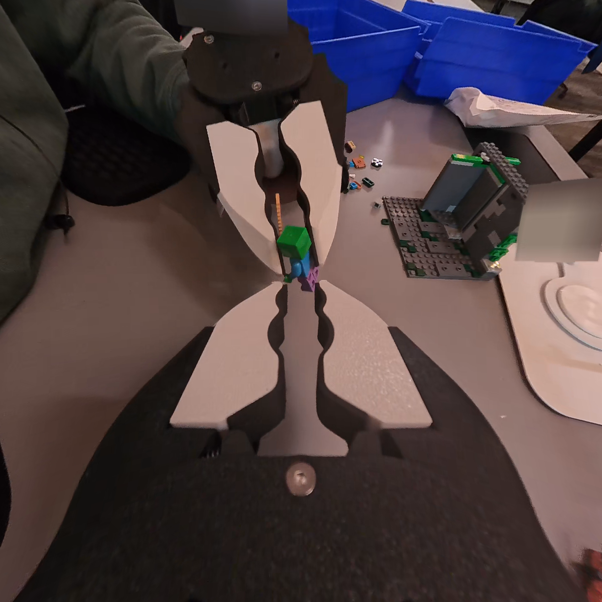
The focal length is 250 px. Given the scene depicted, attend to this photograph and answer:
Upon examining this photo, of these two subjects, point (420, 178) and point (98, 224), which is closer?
point (98, 224)

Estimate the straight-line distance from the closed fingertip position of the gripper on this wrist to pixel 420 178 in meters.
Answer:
0.326

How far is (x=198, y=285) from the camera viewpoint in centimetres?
23.0

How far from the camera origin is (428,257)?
0.912 ft

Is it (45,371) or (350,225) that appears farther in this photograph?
(350,225)

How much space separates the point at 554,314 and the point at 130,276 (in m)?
0.408

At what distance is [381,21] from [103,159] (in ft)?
1.735

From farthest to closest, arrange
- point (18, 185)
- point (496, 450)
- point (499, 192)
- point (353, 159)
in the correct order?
point (353, 159) > point (499, 192) > point (18, 185) > point (496, 450)

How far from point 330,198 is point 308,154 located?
28 millimetres

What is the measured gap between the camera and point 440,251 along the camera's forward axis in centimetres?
28.2

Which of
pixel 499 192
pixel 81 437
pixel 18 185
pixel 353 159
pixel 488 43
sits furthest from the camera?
pixel 488 43

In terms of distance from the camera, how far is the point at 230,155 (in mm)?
140

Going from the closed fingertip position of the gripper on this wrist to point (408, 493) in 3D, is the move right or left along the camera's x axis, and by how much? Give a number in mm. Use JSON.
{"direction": "right", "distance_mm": 20}

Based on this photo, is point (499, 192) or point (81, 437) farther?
point (499, 192)

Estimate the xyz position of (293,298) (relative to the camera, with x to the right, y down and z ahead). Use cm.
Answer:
(-0.7, -0.2, 23.6)

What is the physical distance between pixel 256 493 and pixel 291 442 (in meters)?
0.142

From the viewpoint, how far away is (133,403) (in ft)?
0.221

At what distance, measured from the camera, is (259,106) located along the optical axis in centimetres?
14.9

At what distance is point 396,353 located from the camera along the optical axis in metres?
0.083

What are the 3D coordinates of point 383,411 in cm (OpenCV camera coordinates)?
(2.1, 2.9, 6.5)

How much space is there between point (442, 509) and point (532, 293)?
1.044ft

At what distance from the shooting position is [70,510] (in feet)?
0.158

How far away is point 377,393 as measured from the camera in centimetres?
7.1

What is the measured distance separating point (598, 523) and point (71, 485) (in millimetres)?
342

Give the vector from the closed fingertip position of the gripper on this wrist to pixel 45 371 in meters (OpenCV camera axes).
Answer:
(-0.181, 0.058, 0.035)

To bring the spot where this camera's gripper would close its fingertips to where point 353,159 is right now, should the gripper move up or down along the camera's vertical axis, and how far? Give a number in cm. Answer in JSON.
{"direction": "up", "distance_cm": 19.3}

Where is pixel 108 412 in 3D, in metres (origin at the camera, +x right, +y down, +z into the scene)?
(-0.130, 0.076, 0.171)
